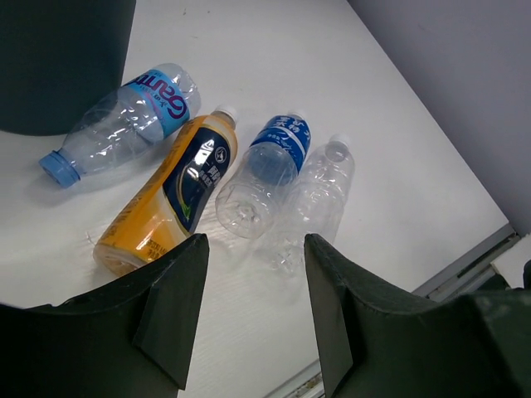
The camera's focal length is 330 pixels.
Prompt: gripper needs to avoid the blue-labelled bottle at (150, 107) — move left or right? Format: JSON
Response: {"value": "right"}

Prompt: In which horizontal direction in the image must the blue-and-pink label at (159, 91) be moved to line up with the gripper? Format: JSON
Response: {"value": "right"}

Prompt: Does pushing the gripper 5 inches ahead make its fingertips overshoot the blue-and-pink label? Format: JSON
Response: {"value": false}

